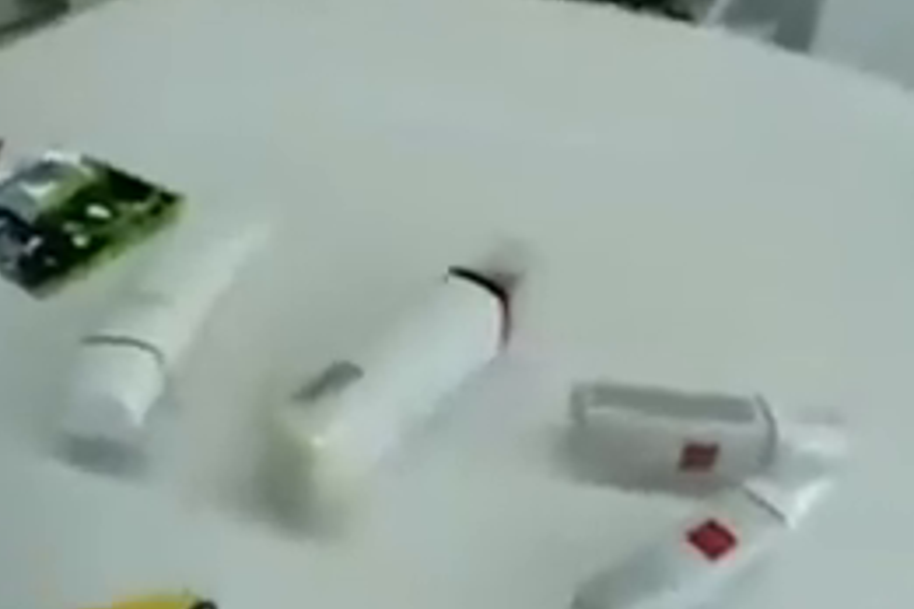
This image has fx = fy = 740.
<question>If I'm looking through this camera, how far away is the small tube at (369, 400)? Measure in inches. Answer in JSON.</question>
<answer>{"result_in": 10.3}</answer>
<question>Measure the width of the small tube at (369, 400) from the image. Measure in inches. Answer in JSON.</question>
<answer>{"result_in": 1.4}</answer>
